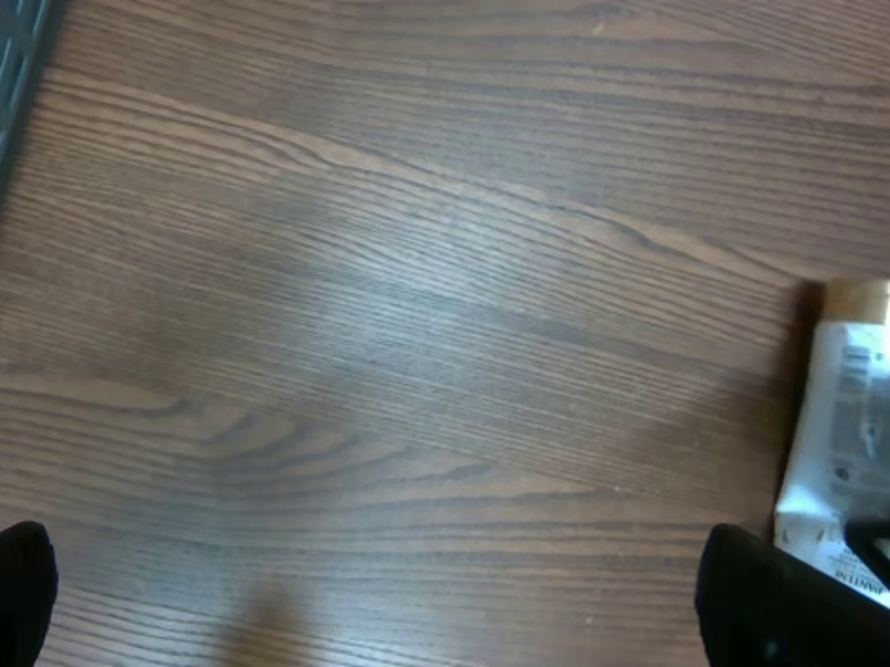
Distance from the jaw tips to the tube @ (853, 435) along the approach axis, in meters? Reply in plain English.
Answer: Projected onto the approach axis, the distance from the fingertips to the tube @ (853, 435) comes to 0.215 m.
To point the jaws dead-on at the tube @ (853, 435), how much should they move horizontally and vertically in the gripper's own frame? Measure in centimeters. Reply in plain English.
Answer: In the gripper's own frame, pointing the fingers straight at the tube @ (853, 435) calls for a shift of 27.6 cm right and 12.6 cm down.
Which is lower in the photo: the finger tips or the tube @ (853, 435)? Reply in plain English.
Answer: In the photo, the finger tips appear lower than the tube @ (853, 435).
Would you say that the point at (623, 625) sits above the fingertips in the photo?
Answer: No.
